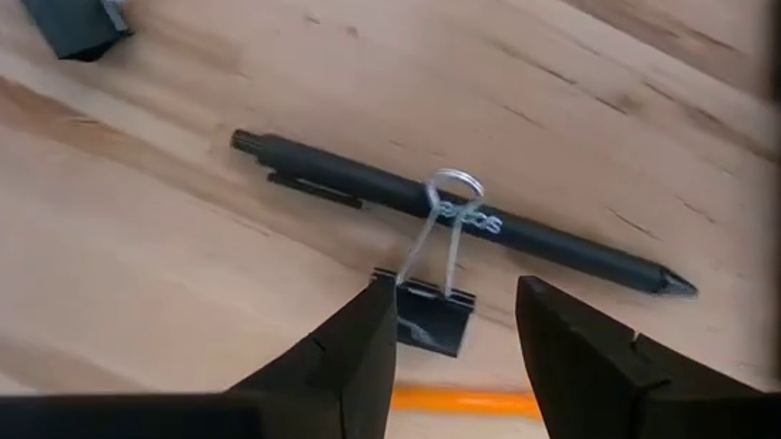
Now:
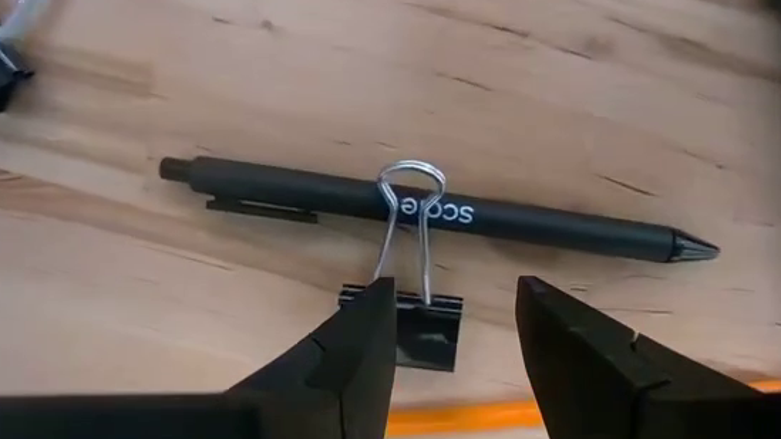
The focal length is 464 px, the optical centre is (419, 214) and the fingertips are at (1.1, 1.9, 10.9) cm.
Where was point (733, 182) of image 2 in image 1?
[720, 236]
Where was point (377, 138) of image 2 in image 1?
[428, 145]
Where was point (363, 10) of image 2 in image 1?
[438, 33]
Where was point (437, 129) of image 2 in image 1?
[482, 148]
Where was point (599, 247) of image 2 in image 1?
[599, 272]
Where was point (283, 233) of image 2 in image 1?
[330, 214]
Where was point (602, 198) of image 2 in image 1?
[608, 230]
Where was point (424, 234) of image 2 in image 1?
[456, 235]
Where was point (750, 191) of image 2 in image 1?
[733, 246]
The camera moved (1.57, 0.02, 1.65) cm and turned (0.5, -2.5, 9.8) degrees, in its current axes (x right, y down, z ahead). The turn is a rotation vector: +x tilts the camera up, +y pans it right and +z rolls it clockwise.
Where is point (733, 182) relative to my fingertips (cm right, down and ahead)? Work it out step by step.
In image 1: (720, 236)
Lens distortion: small
Without the rotation = (720, 236) rotated by (-0.5, 2.5, -9.8) degrees = (749, 186)
Parallax in x = 749 - 733 = 16 px
Pixels from centre = 749 - 419 = 330 px
Depth = (focal length * move right - pixels from centre * move ahead) / parallax = (464 * 1.57 - 330 * 1.65) / 16 = (728.48 - 544.5) / 16 = 183.98 / 16 = 11.5 cm
Right of the camera = (x - centre x) * depth / focal length = (733 - 419) * 11.5 / 464 = 7.8 cm
Down from the camera = (y - centre y) * depth / focal length = (182 - 214) * 11.5 / 464 = -0.8 cm
Offset = (right, down, depth) - fingertips = (7.8, -0.8, 11.5) - (1.1, 1.9, 10.9) = (6.7, -2.7, 0.6) cm
Would the fingertips close on that exact spot? no
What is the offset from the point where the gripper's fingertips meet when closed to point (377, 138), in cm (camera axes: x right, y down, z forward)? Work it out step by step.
In image 1: (428, 145)
Lens distortion: small
Without the rotation = (428, 145) rotated by (-0.5, 2.5, -9.8) degrees = (437, 147)
Parallax in x = 437 - 377 = 60 px
Pixels from centre = 437 - 419 = 18 px
Depth = (focal length * move right - pixels from centre * move ahead) / parallax = (464 * 1.57 - 18 * 1.65) / 60 = (728.48 - 29.7) / 60 = 698.78 / 60 = 11.6 cm
Right of the camera = (x - centre x) * depth / focal length = (377 - 419) * 11.6 / 464 = -1.1 cm
Down from the camera = (y - centre y) * depth / focal length = (138 - 214) * 11.6 / 464 = -1.9 cm
Offset = (right, down, depth) - fingertips = (-1.1, -1.9, 11.6) - (1.1, 1.9, 10.9) = (-2.2, -3.8, 0.7) cm
Would the fingertips close on that exact spot? no
